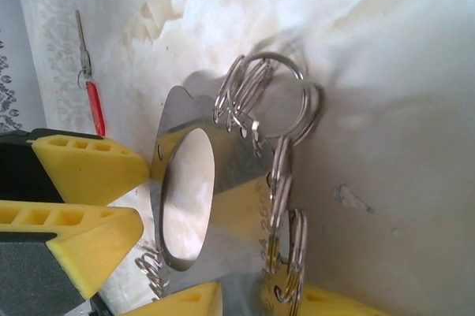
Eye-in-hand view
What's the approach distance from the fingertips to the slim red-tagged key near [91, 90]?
0.196 meters in the pointing direction.

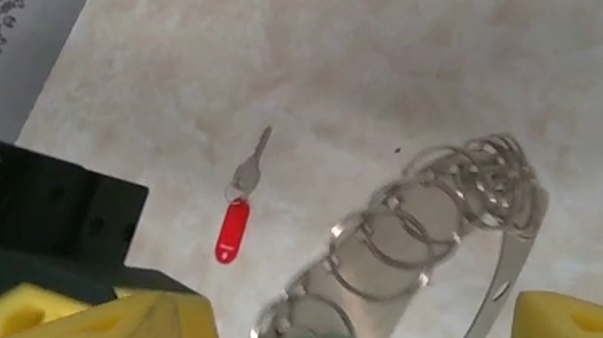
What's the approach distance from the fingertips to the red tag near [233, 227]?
0.309 meters in the pointing direction.

